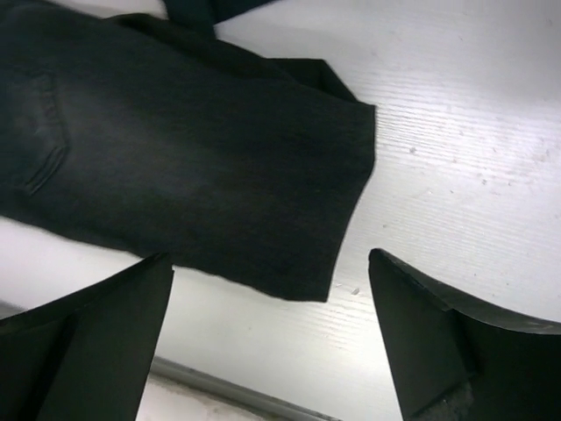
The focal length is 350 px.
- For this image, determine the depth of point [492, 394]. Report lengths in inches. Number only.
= 2.5
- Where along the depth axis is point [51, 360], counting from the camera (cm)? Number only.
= 7.2
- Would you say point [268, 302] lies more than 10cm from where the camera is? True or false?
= true
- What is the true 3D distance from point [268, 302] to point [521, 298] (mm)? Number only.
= 202
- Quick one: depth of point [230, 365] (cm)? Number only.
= 31.7
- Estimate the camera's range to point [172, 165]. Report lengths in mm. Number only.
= 282
